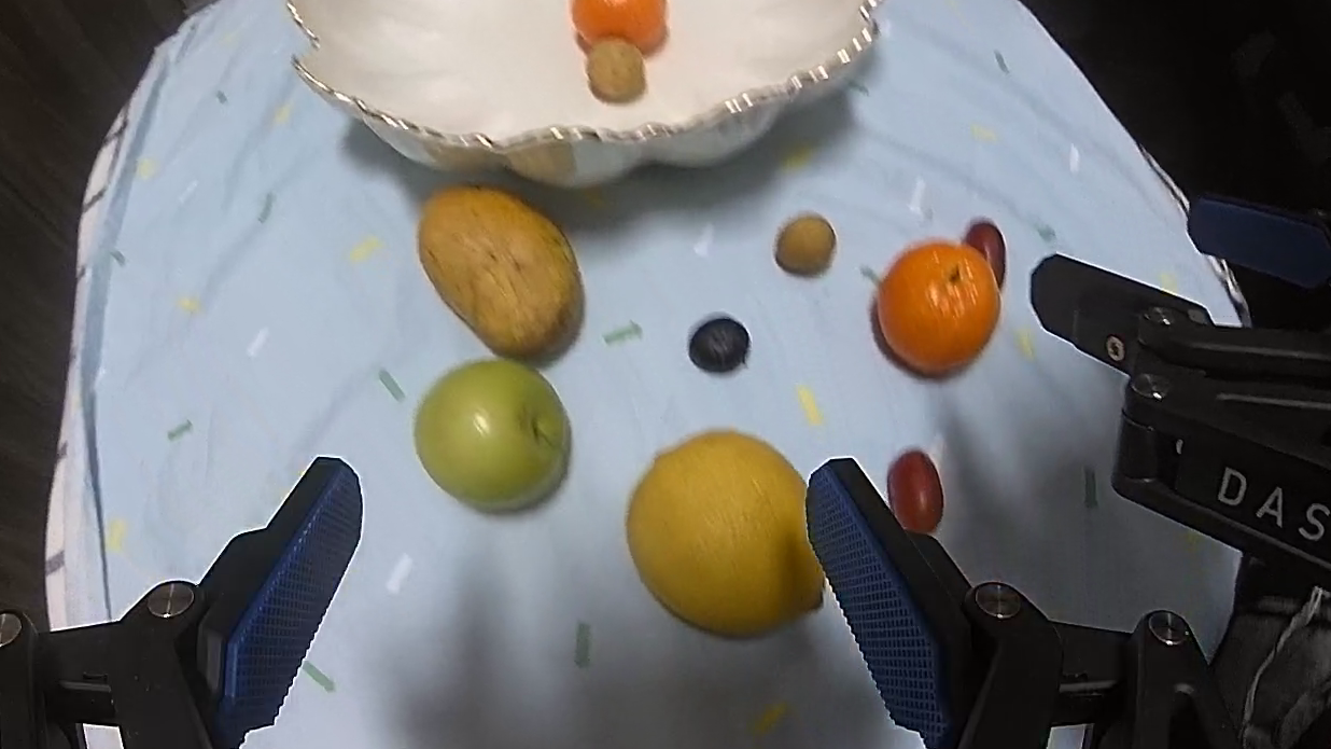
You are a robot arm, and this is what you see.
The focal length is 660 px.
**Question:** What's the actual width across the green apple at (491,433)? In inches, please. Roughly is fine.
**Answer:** I'd put it at 2 inches.

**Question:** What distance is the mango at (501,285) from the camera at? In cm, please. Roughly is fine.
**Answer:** Close to 23 centimetres.

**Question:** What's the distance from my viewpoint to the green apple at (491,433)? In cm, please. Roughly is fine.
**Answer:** I'd say 19 centimetres.

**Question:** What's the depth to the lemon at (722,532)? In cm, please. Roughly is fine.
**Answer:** Around 16 centimetres.

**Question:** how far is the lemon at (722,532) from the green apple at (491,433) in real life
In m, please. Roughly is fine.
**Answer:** Around 0.07 metres, point to point.

